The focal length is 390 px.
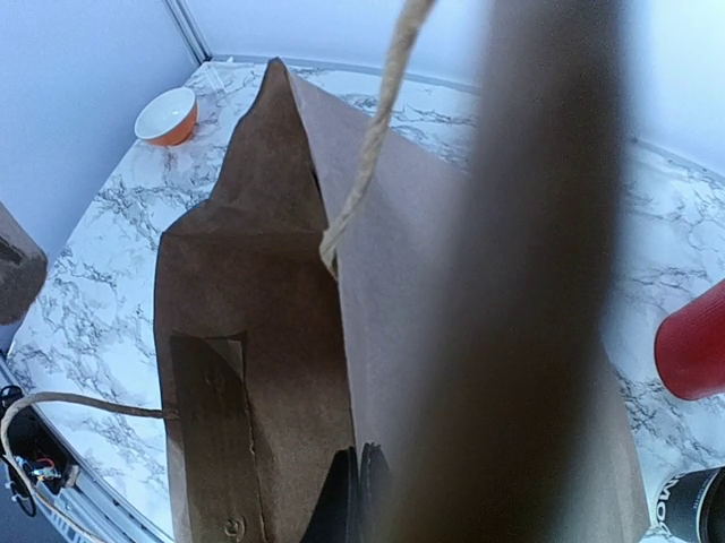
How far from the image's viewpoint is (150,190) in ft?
1.833

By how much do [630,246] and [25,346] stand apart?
893 millimetres

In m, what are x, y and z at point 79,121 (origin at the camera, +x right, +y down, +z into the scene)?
(-0.487, -0.262, 0.545)

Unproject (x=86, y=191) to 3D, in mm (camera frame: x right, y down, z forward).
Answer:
(-499, -144, 606)

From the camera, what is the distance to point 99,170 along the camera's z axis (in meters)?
0.620

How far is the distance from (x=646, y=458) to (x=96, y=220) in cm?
82.8

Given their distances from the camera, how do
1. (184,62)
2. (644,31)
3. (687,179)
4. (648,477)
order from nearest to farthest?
1. (648,477)
2. (644,31)
3. (687,179)
4. (184,62)

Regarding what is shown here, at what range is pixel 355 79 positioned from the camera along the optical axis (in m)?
0.585

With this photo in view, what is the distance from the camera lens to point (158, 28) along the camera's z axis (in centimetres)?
61.6

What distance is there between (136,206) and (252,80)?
30.1cm

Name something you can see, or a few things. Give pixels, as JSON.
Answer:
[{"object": "twine handle", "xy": [363, 170]}]

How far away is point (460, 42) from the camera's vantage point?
1.614 ft

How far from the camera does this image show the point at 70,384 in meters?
0.436

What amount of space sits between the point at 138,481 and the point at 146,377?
0.426ft

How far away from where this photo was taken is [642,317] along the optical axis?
35.3 cm

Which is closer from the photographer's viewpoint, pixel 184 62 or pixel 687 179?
pixel 687 179

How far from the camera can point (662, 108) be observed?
40.3cm

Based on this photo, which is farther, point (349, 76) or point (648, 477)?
point (349, 76)
